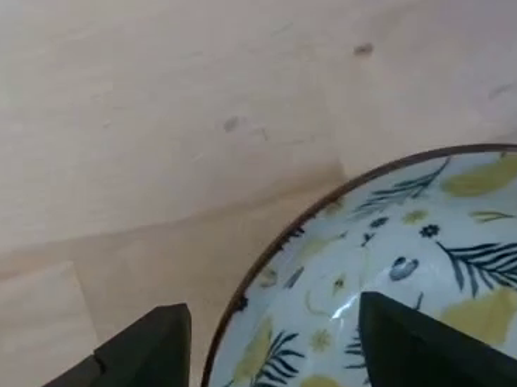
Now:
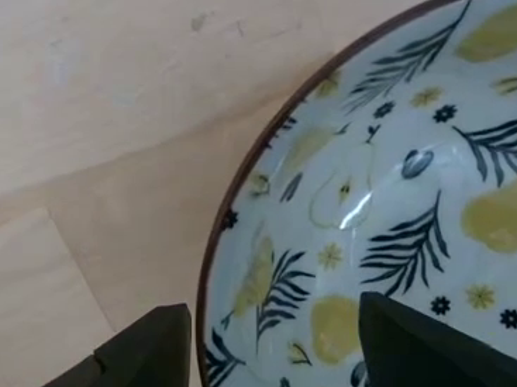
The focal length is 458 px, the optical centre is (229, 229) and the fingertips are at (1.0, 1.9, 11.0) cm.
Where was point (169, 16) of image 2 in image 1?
[206, 116]
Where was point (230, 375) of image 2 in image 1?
out of view
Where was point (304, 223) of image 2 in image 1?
[301, 308]
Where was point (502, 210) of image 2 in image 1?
[475, 317]
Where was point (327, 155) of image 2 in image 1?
[327, 254]
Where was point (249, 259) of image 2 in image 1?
[251, 336]
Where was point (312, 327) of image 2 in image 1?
out of view
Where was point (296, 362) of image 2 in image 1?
out of view
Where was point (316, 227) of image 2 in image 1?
[310, 313]
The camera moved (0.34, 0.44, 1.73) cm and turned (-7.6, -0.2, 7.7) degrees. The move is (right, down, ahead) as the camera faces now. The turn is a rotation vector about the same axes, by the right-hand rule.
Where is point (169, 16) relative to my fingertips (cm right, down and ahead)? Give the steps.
Same point in image 1: (206, 116)
Lens distortion: small
Corrected for the turn = (206, 116) rotated by (7.6, 0.2, -7.7) degrees = (187, 53)
Disparity in y = 53 − 16 = 37 px
Pixels from centre = 53 − 229 = -176 px
Depth = (focal length × move down − pixels from centre × move ahead) ÷ disparity = (458 × 0.44 − (-176) × 1.73) ÷ 37 = (201.52 − (-304.48)) ÷ 37 = 506 ÷ 37 = 13.7 cm
Right of the camera = (x − centre x) × depth ÷ focal length = (169 − 229) × 13.7 ÷ 458 = -1.8 cm
Down from the camera = (y − centre y) × depth ÷ focal length = (16 − 229) × 13.7 ÷ 458 = -6.4 cm
Offset = (right, down, depth) − fingertips = (-1.8, -6.4, 13.7) − (1.0, 1.9, 11.0) = (-2.8, -8.3, 2.7) cm
Between the fingers? no
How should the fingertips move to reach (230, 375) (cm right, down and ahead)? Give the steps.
Same point in image 1: out of view, so can't triangulate
Estimated depth ≈ 9.8 cm
Right of the camera = (x − centre x) × depth ÷ focal length = (230 − 229) × 9.8 ÷ 458 = 0.0 cm
Down from the camera = (y − centre y) × depth ÷ focal length = (375 − 229) × 9.8 ÷ 458 = 3.1 cm
Offset = (right, down, depth) − fingertips = (0.0, 3.1, 9.8) − (1.0, 1.9, 11.0) = (-1.0, 1.2, -1.2) cm
Between the fingers? yes
